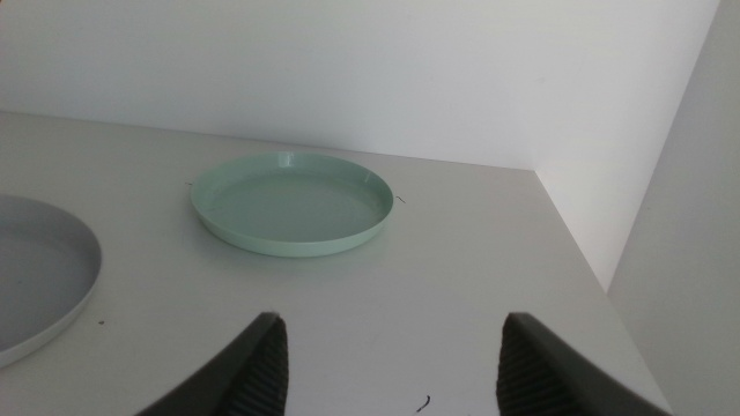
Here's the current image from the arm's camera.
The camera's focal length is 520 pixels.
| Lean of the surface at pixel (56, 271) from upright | 89° |
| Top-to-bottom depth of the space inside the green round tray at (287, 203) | 16 mm |
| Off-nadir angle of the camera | 62° |
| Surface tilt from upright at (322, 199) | 89° |
